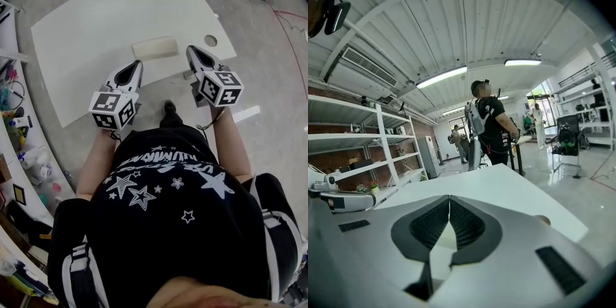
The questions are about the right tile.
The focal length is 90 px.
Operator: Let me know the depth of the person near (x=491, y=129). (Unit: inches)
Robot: 38.5 in
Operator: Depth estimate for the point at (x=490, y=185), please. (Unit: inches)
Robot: 16.6 in
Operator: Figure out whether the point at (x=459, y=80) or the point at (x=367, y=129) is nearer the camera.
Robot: the point at (x=367, y=129)
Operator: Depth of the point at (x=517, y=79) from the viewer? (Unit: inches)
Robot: 108.8 in
